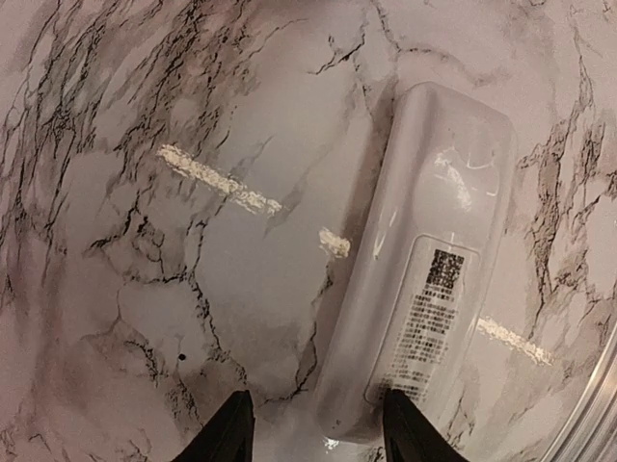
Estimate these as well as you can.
the spot at (544, 369) vs the spot at (385, 334) depth delta: 2.7 cm.
depth reading for the spot at (168, 243): 11.2 cm.
camera range to the spot at (465, 96): 9.9 cm.
distance camera to the spot at (239, 147): 11.3 cm.
the spot at (68, 316) camera depth: 10.9 cm.
